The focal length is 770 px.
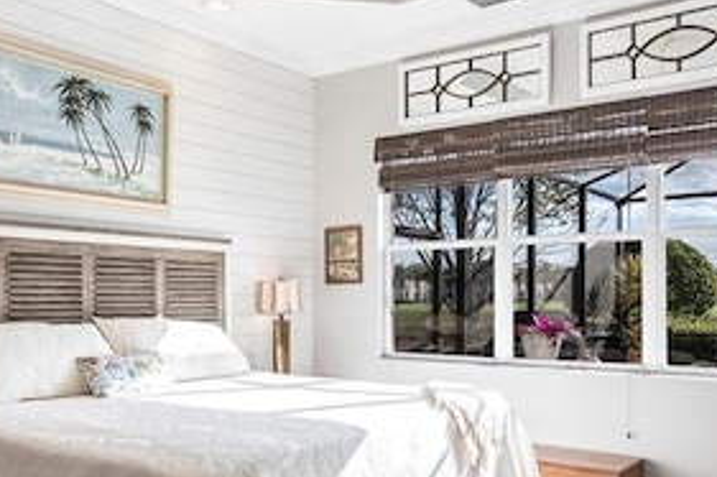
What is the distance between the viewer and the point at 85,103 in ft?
14.0

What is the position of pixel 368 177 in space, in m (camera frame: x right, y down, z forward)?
(0.08, -0.42, 5.43)

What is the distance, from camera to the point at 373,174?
17.7 feet

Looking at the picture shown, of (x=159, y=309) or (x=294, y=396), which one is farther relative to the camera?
(x=159, y=309)

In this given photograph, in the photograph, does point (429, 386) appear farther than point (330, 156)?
No

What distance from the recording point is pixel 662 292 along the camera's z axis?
4.17m

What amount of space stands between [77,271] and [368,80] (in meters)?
2.44

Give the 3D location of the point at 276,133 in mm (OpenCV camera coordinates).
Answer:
(-561, -716, 5445)

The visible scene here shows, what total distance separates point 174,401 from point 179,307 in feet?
4.43

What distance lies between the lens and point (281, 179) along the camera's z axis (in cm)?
547

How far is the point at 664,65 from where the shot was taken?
4153 millimetres

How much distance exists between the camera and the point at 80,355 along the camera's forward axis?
3696 mm

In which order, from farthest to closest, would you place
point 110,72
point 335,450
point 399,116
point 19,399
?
point 399,116
point 110,72
point 19,399
point 335,450

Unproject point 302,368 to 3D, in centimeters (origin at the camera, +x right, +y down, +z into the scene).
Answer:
(-40, 96, 556)

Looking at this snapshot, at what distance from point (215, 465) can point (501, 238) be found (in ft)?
10.1

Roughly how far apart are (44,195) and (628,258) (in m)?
3.20

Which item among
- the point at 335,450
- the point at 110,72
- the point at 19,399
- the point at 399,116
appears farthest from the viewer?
the point at 399,116

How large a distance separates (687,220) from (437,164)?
160cm

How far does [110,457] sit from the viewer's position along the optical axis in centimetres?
229

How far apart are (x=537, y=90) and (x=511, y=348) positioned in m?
1.58

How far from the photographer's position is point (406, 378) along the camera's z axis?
5141mm

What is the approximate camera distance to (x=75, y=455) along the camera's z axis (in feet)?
7.85

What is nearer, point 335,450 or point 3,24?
point 335,450
